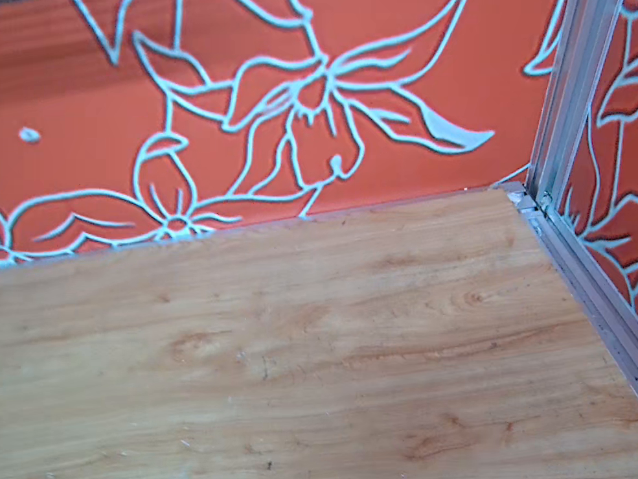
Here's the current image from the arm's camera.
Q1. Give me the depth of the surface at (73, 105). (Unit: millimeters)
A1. approximately 468 millimeters

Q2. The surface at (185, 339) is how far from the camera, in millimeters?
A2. approximately 417 millimeters

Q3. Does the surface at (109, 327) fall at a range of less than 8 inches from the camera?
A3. no

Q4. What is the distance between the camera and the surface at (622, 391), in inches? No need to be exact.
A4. approximately 13 inches

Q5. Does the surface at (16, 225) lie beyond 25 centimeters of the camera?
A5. yes

